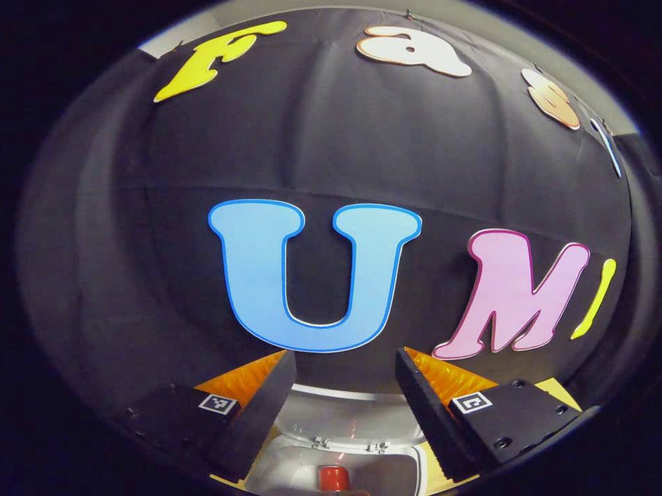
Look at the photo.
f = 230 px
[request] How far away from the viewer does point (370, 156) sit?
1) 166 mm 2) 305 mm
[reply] 2
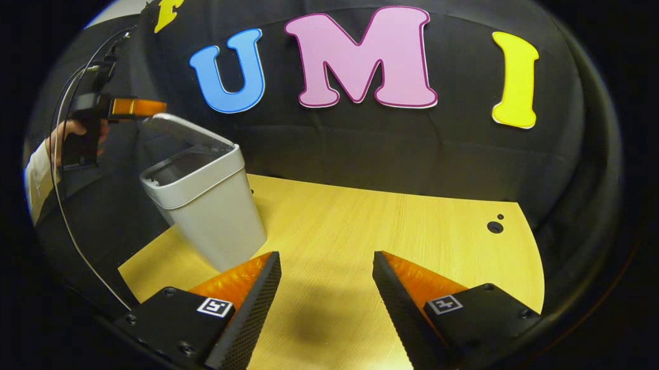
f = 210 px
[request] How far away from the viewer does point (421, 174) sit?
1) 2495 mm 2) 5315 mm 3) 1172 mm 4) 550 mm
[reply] 4
